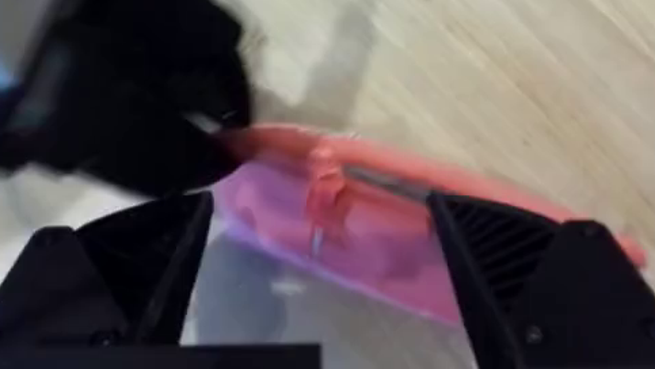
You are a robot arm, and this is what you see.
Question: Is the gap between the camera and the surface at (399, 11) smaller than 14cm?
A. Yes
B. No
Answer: B.

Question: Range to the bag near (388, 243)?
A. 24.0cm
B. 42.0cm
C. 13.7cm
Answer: A.

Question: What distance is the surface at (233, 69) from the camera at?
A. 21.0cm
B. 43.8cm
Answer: A.

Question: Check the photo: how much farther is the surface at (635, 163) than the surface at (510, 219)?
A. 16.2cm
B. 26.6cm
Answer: A.

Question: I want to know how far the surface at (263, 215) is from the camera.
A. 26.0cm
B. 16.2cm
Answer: A.

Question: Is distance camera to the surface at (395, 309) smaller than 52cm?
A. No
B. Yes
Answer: B.

